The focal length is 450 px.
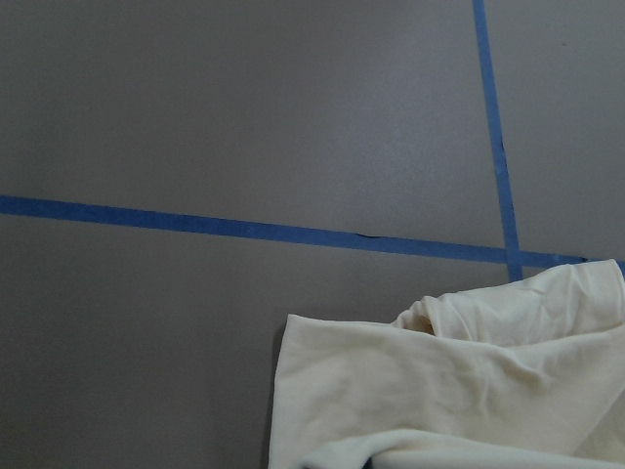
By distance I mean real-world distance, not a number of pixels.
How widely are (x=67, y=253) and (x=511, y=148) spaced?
0.287 meters

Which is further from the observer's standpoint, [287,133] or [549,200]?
[549,200]

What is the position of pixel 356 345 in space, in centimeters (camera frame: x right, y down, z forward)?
(2.3, 5.6, 23.5)

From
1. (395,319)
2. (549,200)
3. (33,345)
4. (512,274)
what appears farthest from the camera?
(549,200)

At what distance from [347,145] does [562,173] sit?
0.512 ft

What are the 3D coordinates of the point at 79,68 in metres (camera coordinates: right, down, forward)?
(-0.140, -0.101, 0.271)

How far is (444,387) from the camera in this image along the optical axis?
232mm

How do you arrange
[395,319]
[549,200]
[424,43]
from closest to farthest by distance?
[395,319], [549,200], [424,43]

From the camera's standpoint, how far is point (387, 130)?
0.302 meters

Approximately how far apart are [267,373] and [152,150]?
142 millimetres

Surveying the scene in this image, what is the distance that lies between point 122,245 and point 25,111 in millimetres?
98

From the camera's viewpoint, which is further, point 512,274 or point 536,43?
point 536,43

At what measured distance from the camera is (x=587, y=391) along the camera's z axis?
0.250m

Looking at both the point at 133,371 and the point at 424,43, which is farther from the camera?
the point at 424,43

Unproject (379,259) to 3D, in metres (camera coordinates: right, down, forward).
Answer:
(0.039, 0.013, 0.269)

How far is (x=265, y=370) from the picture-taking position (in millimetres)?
234

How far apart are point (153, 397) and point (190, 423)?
22 millimetres

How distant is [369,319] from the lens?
25.3 cm

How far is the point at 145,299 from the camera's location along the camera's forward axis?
0.235 m

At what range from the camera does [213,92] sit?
0.286 m

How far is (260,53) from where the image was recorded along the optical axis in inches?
11.92

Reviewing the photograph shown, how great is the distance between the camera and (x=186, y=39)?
0.963 ft

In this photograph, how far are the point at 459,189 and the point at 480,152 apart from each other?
0.115 feet
